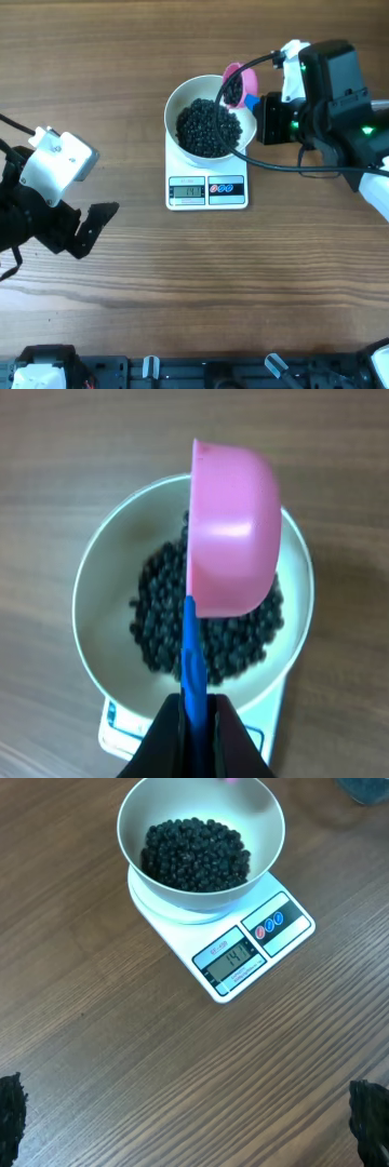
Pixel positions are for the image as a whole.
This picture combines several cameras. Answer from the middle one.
Compare the depth of the pink scoop @ (x=233, y=525) and the spot at (x=163, y=612). Which is farther?
(A) the pink scoop @ (x=233, y=525)
(B) the spot at (x=163, y=612)
B
The spot at (x=350, y=424) — depth?
(A) 27.7 in
(B) 12.6 in
(C) 41.2 in
(D) 18.7 in
B
Find the distance between the spot at (x=101, y=756) and the camera.
(A) 13.1 in
(B) 28.1 in
A
How distant is the spot at (x=163, y=612) from the pink scoop @ (x=233, y=525)?
(A) 14.2 in
(B) 9.7 in
(C) 20.8 in
(D) 6.6 in
D
